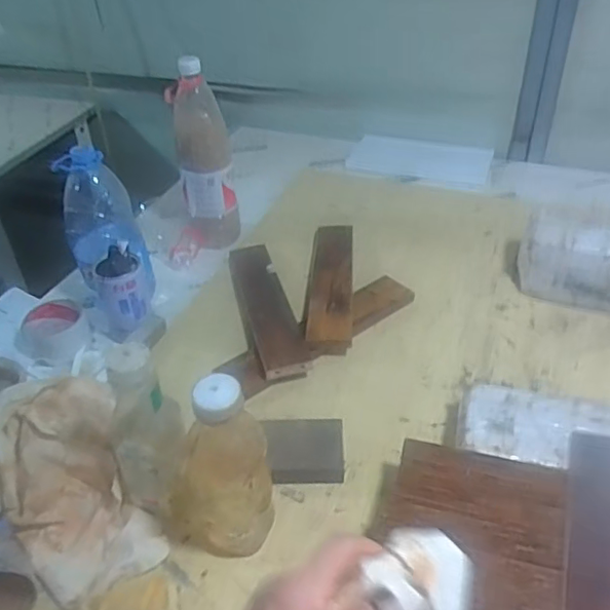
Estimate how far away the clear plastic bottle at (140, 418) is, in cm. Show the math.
Opposite edges: (137, 342), (157, 515)
Real size ≈ 16.4 cm
Size in pixels = √((157 − 137)² + (515 − 342)²) = 174 px
Focal length ≈ 600 px
Distance from the camera = focal length × real size ÷ size in pixels = 600 × 16.4 ÷ 174 = 56.6 cm
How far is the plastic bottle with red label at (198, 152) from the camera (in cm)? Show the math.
Opposite edges: (185, 55), (223, 248)
Real size ≈ 31.6 cm
Size in pixels = √((223 − 185)² + (248 − 55)²) = 197 px
Distance from the camera = focal length × real size ÷ size in pixels = 600 × 31.6 ÷ 197 = 96.2 cm
